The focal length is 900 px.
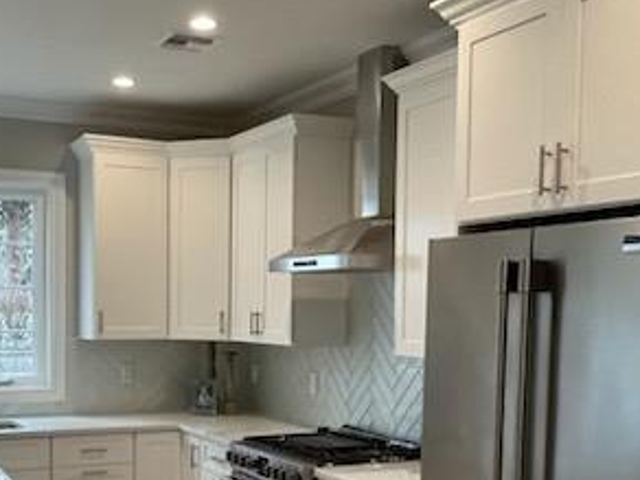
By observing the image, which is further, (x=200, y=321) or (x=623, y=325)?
(x=200, y=321)

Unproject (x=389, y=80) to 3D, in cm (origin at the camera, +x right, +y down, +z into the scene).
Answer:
(26, -62, 369)

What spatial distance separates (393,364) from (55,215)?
230cm

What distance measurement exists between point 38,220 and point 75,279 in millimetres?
409

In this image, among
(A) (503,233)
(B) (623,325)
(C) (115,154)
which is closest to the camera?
(B) (623,325)

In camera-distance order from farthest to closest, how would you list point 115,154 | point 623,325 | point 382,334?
point 115,154
point 382,334
point 623,325

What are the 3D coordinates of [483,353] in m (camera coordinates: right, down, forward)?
(0.44, 0.31, 2.44)

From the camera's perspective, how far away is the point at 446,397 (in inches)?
101

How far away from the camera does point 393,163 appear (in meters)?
3.98

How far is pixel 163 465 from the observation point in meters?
4.78

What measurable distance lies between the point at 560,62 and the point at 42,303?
145 inches

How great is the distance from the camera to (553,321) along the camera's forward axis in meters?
2.24

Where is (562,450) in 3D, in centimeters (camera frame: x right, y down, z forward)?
(58, 51, 217)

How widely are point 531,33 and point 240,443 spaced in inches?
90.2

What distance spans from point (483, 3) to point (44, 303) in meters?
3.42

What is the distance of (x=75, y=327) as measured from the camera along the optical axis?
5232 millimetres

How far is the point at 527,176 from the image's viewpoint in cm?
252

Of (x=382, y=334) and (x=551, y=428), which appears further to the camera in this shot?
(x=382, y=334)

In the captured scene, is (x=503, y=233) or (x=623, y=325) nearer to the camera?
(x=623, y=325)

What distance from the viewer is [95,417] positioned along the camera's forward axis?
5.08 m

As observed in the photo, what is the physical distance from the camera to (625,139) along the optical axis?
7.31 feet

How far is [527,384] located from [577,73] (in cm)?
79

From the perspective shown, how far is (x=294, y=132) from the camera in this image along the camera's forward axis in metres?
4.42
